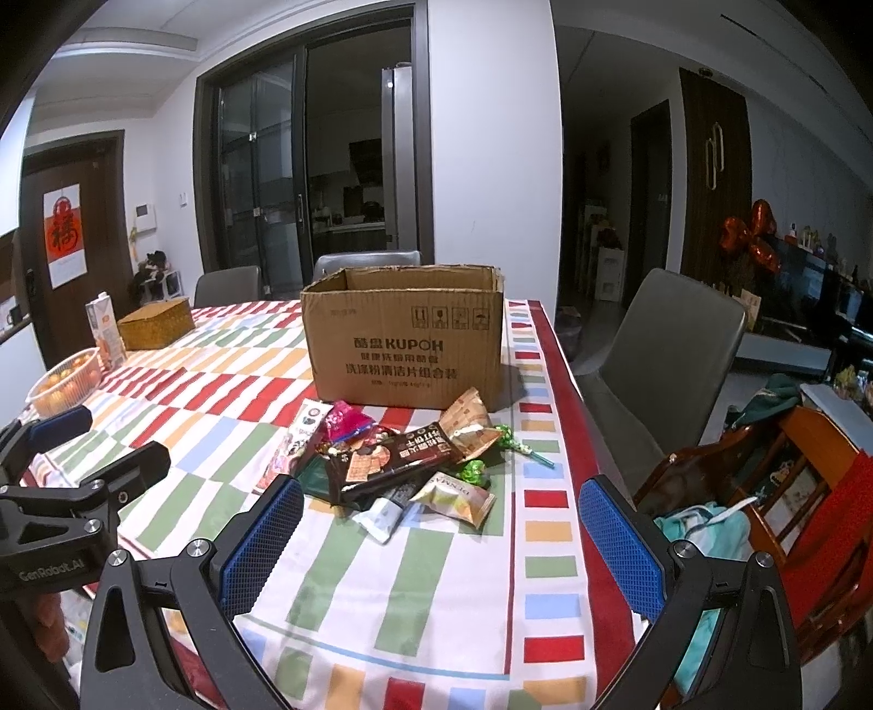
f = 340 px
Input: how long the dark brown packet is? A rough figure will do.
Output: Approximately 5 in.
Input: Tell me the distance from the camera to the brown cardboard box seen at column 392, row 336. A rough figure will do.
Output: It's about 14 in away.
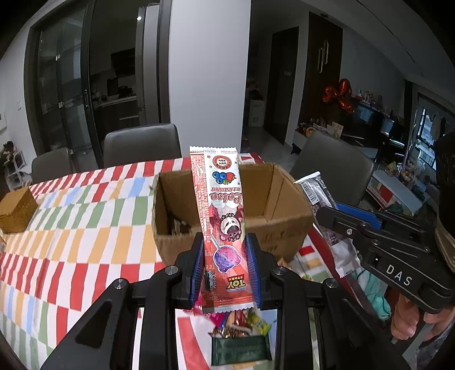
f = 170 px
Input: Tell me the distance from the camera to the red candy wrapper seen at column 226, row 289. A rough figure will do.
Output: It's about 4 in away.
